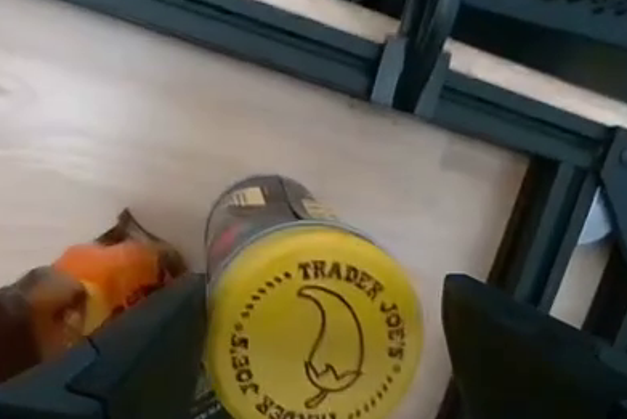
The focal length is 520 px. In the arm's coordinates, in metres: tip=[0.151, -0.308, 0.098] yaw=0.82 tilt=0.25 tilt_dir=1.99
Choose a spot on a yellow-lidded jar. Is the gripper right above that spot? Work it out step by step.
Yellow-lidded jar: at (313, 333)
Spot straight below the gripper: (324, 290)
Error right in the picture ≈ -0.004 m
Error up in the picture ≈ -0.006 m
Picture right, in the arm's axes = (cos(yaw), sin(yaw)) = (cos(0.82), sin(0.82)) = (0.682, 0.731)
Picture up, in the arm's axes = (-sin(yaw), cos(yaw)) = (-0.731, 0.682)
Move = error right * picture right + error up * picture up = -0.004 * (0.682, 0.731) + (-0.006) * (-0.731, 0.682) = (0.002, -0.007) m
New position = tip + move = (0.151, -0.308) + (0.002, -0.007) = (0.153, -0.315) m
Distance to move = sqrt(0.002^2 + (-0.007)^2) = 0.007 m
Lined up (within 0.02 m)? 0.007 < 0.02, so yes
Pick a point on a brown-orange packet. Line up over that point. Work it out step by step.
Brown-orange packet: at (72, 294)
Spot straight below the gripper: (324, 290)
Error right in the picture ≈ -0.054 m
Error up in the picture ≈ -0.002 m
Picture right, in the arm's axes = (cos(yaw), sin(yaw)) = (cos(0.82), sin(0.82)) = (0.682, 0.731)
Picture up, in the arm's axes = (-sin(yaw), cos(yaw)) = (-0.731, 0.682)
Move = error right * picture right + error up * picture up = -0.054 * (0.682, 0.731) + (-0.002) * (-0.731, 0.682) = (-0.035, -0.041) m
New position = tip + move = (0.151, -0.308) + (-0.035, -0.041) = (0.116, -0.349) m
Distance to move = sqrt((-0.035)^2 + (-0.041)^2) = 0.054 m
Lined up to begin with (within 0.02 m)? 0.054 >= 0.02, so no
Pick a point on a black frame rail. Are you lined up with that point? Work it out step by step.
Black frame rail: at (241, 32)
Spot straight below the gripper: (324, 290)
Error right in the picture ≈ -0.014 m
Error up in the picture ≈ 0.068 m
Picture right, in the arm's axes = (cos(yaw), sin(yaw)) = (cos(0.82), sin(0.82)) = (0.682, 0.731)
Picture up, in the arm's axes = (-sin(yaw), cos(yaw)) = (-0.731, 0.682)
Move = error right * picture right + error up * picture up = -0.014 * (0.682, 0.731) + 0.068 * (-0.731, 0.682) = (-0.059, 0.036) m
New position = tip + move = (0.151, -0.308) + (-0.059, 0.036) = (0.092, -0.272) m
Distance to move = sqrt((-0.059)^2 + 0.036^2) = 0.069 m
Lined up (within 0.02 m)? 0.069 >= 0.02, so no
